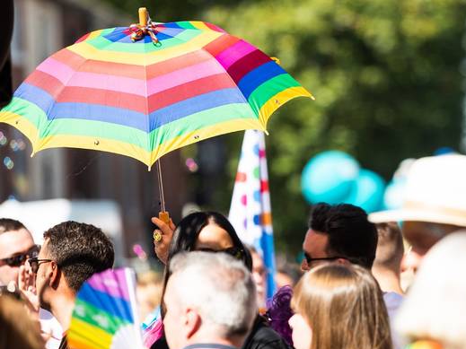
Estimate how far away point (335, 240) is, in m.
9.695
